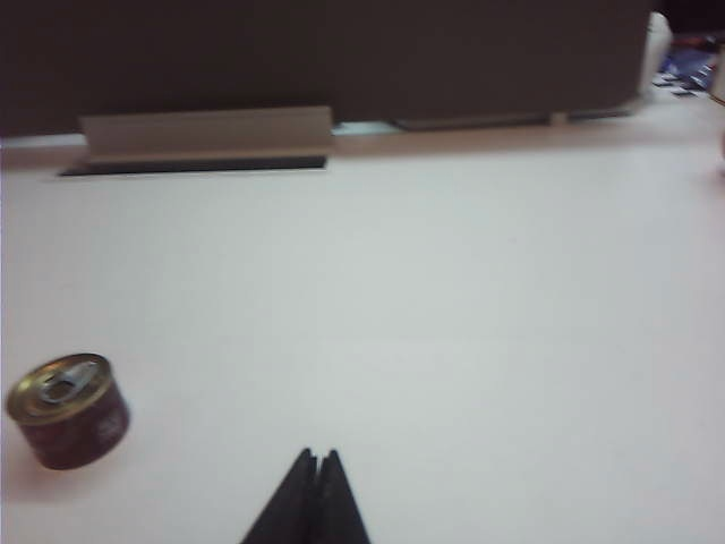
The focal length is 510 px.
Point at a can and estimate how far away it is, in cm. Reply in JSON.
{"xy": [66, 405], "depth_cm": 27.5}
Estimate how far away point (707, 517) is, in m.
0.234
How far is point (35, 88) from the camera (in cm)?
76.9
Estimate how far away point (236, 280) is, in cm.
44.1
